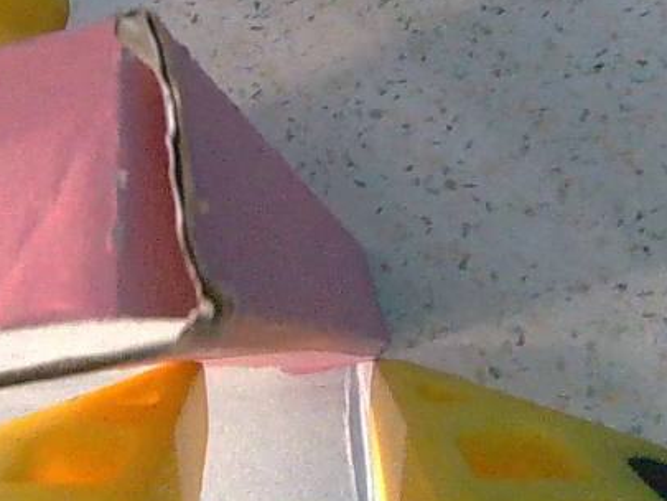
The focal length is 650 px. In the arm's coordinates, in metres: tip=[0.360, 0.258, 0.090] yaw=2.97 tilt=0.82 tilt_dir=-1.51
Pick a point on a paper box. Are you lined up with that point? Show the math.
Paper box: pixel (65, 177)
Going straight down, the gripper lands at: (359, 387)
Offset right in the image ≈ -0.007 m
Offset up in the image ≈ 0.019 m
Image right, in the arm's axes = (cos(yaw), sin(yaw)) = (cos(2.97), sin(2.97)) = (-0.985, 0.171)
Image up, in the arm's axes = (-sin(yaw), cos(yaw)) = (-0.171, -0.985)
Move = offset right × image right + offset up × image up = -0.007 × (-0.985, 0.171) + 0.019 × (-0.171, -0.985) = (0.004, -0.020) m
Target = tip + move = (0.360, 0.258) + (0.004, -0.020) = (0.364, 0.238) m
Length of the move = √(0.004² + (-0.020)²) = 0.02040 m
Lined up (within 0.02 m)? 0.02040 ≥ 0.02, so no
